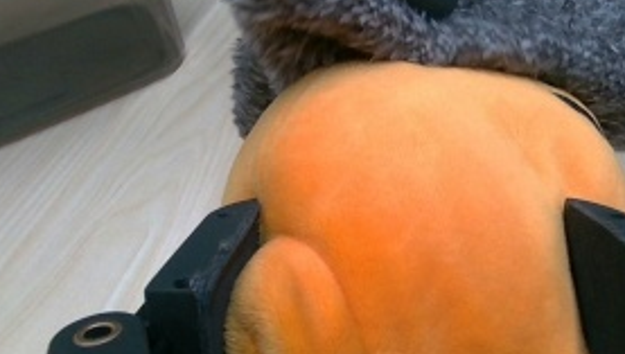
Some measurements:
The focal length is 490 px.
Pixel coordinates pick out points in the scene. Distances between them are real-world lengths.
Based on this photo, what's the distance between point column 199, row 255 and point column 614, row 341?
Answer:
Somewhere around 67 millimeters.
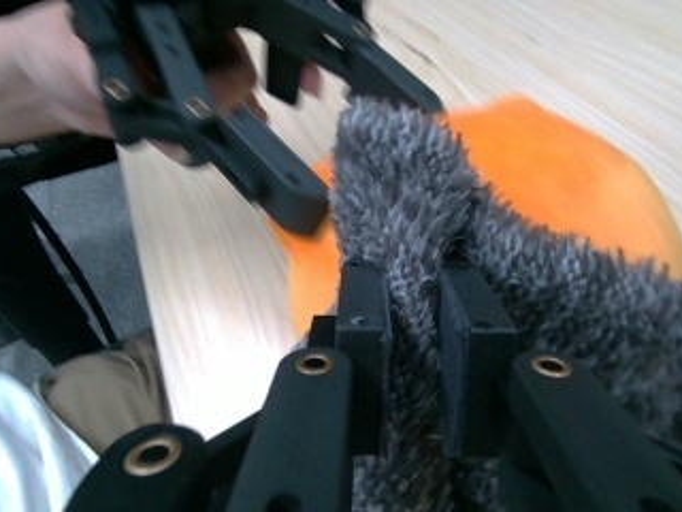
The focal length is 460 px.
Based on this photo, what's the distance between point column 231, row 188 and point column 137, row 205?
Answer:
Somewhere around 72 millimeters.
